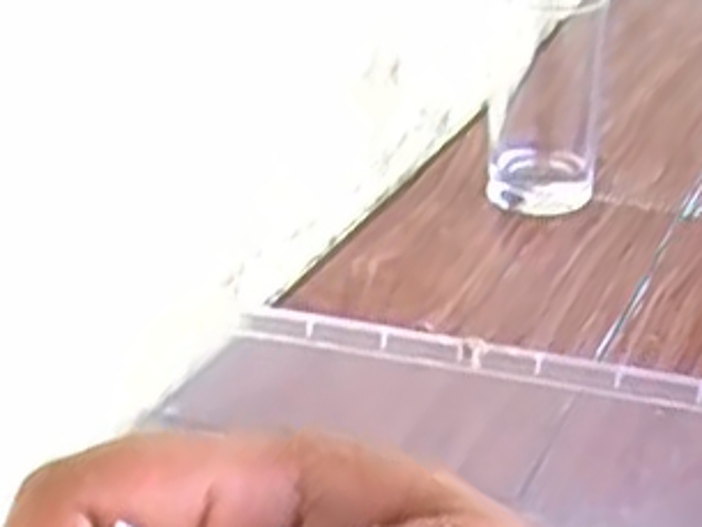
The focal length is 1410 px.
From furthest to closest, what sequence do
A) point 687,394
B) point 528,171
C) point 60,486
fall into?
point 528,171
point 687,394
point 60,486

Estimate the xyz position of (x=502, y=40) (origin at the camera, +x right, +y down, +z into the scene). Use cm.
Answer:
(8.4, -12.4, 77.8)

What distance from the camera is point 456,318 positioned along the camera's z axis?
67.2 cm

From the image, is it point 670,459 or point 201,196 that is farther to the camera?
point 201,196

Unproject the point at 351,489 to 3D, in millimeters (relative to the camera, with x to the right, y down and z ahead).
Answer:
(0, 39, 245)

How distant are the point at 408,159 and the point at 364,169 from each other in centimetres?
6.2

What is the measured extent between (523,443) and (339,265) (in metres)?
0.189

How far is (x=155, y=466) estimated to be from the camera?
0.244 meters

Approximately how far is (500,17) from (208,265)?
249 millimetres

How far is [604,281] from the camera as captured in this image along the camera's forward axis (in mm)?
704

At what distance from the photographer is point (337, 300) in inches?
26.71

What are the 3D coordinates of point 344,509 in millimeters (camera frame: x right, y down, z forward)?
(-1, 42, 243)

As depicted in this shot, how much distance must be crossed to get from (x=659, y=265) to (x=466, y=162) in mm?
141

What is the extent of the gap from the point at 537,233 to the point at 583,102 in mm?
78

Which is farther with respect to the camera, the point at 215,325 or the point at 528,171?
the point at 528,171

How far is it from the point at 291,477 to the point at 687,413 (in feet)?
0.783

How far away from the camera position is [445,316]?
67.3 centimetres

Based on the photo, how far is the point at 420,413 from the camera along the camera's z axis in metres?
0.594

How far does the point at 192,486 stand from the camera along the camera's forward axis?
0.245 meters

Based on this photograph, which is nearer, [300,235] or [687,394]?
[687,394]

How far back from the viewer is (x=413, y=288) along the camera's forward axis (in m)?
0.700

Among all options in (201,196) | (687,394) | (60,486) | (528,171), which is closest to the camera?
(60,486)

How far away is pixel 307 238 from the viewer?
27.90 inches
